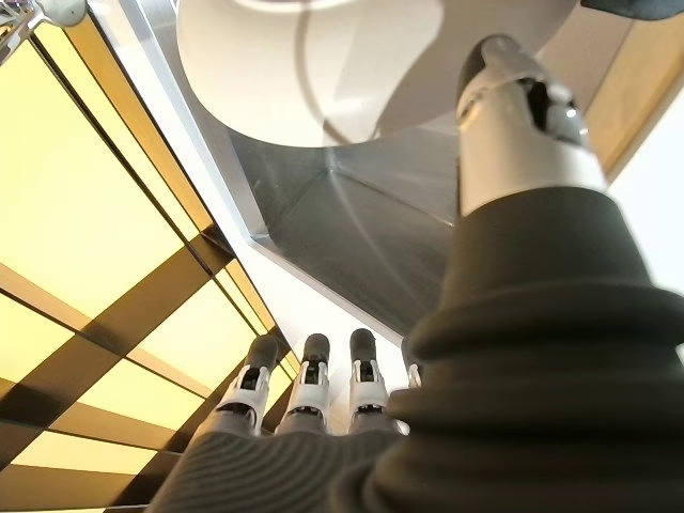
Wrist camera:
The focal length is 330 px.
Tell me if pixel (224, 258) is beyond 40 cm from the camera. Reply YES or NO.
YES.
